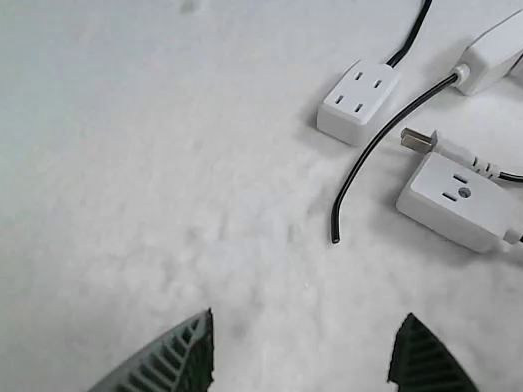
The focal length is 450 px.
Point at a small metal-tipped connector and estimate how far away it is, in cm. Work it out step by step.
Location: (415, 140)
Edges: (401, 135), (433, 147)
Apparent span = √((433 − 401)² + (147 − 135)²) = 34 px
Real span ≈ 1.7 cm
Depth = focal length × real span / apparent span = 450 × 1.7 / 34 = 22.5 cm
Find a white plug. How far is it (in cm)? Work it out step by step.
Location: (351, 112)
Edges: (339, 138), (374, 63)
Apparent span = √((374 − 339)² + (138 − 63)²) = 83 px
Real span ≈ 4.9 cm
Depth = focal length × real span / apparent span = 450 × 4.9 / 83 = 26.6 cm
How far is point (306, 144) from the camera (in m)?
0.26
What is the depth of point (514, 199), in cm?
21.2
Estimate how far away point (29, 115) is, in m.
0.28
